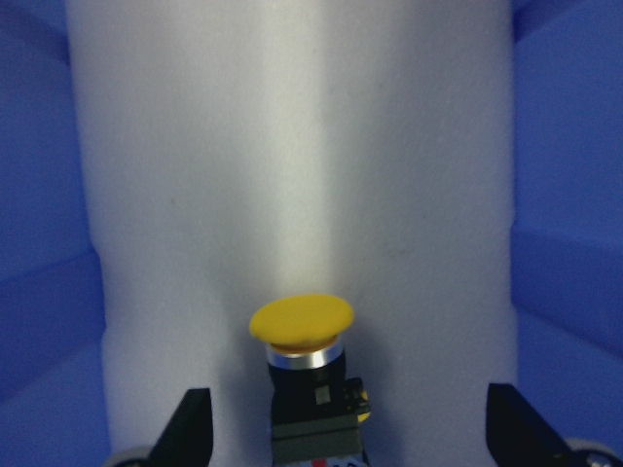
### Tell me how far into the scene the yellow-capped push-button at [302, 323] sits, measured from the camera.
16.5 cm.

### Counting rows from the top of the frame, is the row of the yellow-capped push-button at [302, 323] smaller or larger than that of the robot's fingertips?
Smaller.

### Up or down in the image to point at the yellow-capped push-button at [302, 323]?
Up.

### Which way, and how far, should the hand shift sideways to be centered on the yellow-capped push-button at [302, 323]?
1.6 cm to the left.

